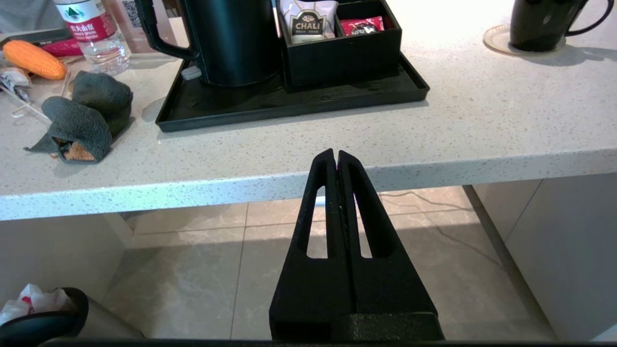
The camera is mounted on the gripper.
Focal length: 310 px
[request] How far from the camera would you say point (212, 57) is? Round it. Say it as you would aloud.
[reply] forty-five centimetres
[request] Estimate depth: point (523, 317). Round it. Say it as you would aloud.
[reply] one hundred four centimetres
[request] How far into the scene is point (57, 86), counting from the camera? Round it. Say it as you would aloud.
[reply] fifty-three centimetres
[request] checking depth order, point (173, 79) or point (286, 236) nearer the camera?
[reply] point (173, 79)
[request] Which is nearer to the camera, would you say: point (145, 317) or point (468, 161)?
[reply] point (468, 161)
[request] Can you measure point (145, 317) to point (173, 79)? Round it. Say it as you would aloud.
[reply] one hundred three centimetres
[request] Any idea how far point (468, 161) is from point (523, 317)? Round it. Say it as you would aloud.
[reply] one hundred one centimetres
